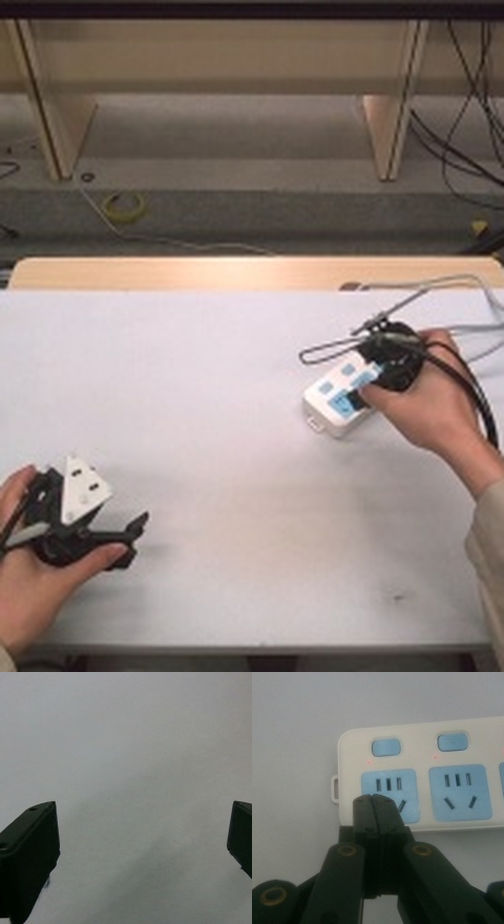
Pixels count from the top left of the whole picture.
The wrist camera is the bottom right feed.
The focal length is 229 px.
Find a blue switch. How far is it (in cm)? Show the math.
Pixel: (387, 745)
Edges: (372, 747), (400, 747)
Size in pixels = 400 − 372 = 28 px
Real size ≈ 1.8 cm
Distance from the camera = focal length × real size / size in pixels = 229 × 1.8 / 28 = 14.7 cm
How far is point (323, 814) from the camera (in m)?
0.17
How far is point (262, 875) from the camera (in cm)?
17.1
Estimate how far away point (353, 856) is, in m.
0.07
